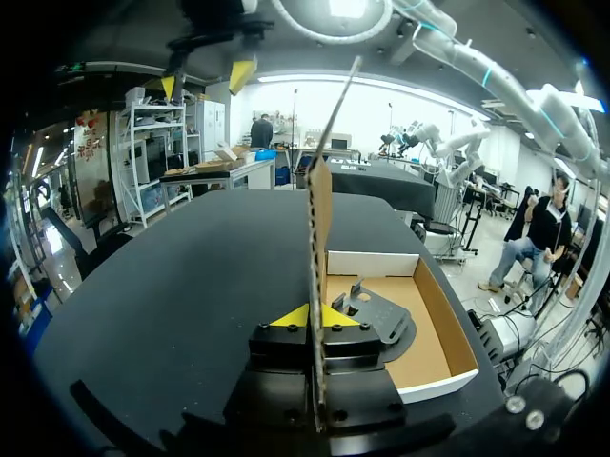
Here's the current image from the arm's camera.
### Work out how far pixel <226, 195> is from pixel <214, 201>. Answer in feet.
About 0.2ft

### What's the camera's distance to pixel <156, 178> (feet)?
About 6.9ft

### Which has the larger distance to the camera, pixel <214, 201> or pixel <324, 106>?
Pixel <324, 106>

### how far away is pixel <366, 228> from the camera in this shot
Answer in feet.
About 1.5ft

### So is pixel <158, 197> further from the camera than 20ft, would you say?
No

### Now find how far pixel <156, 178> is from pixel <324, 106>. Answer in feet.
About 12.1ft

